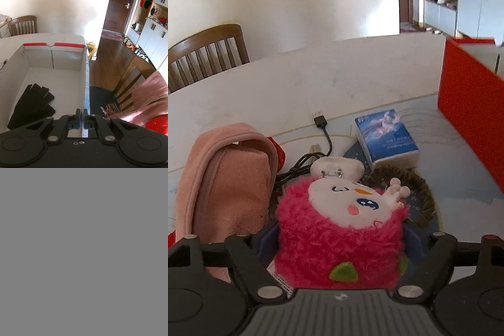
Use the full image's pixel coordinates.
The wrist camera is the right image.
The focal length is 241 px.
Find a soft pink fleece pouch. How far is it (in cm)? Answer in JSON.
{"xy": [228, 184], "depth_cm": 17.4}
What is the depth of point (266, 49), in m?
1.10
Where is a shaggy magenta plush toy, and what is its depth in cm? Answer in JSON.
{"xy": [340, 239], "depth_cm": 11.2}
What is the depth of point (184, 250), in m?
0.08
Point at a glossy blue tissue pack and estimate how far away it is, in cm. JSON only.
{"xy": [386, 138], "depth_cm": 25.0}
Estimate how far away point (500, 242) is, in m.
0.08
